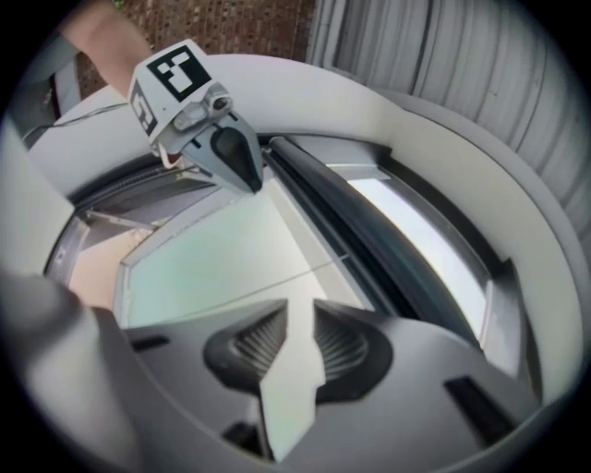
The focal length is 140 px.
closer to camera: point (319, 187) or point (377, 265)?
point (377, 265)
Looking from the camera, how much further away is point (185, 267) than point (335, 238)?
~140 mm
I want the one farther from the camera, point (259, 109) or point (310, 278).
point (259, 109)
